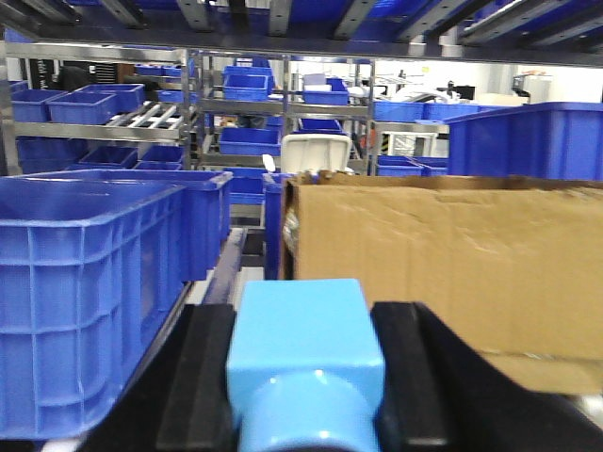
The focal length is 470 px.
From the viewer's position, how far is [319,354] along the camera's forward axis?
0.089m

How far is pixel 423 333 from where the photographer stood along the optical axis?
101 millimetres

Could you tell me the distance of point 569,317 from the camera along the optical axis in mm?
441

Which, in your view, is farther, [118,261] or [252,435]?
[118,261]

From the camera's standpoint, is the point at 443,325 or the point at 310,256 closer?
the point at 443,325

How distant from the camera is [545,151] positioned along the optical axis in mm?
774

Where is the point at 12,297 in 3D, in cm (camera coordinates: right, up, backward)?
(-20.1, -6.0, -32.6)

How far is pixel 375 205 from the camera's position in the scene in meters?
0.442

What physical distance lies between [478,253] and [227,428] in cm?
39.9

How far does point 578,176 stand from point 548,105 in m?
0.128

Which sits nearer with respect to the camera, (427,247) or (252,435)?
(252,435)

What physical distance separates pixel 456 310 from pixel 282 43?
0.797 meters

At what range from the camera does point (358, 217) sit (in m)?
0.444

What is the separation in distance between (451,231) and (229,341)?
1.232 feet

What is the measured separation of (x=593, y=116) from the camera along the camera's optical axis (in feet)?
2.451

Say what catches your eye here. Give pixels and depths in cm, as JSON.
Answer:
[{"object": "ribbed bin", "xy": [86, 293], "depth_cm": 34.8}]

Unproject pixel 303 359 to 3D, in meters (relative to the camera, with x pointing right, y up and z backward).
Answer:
(0.000, -0.028, -0.087)

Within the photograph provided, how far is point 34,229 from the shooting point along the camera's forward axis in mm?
317
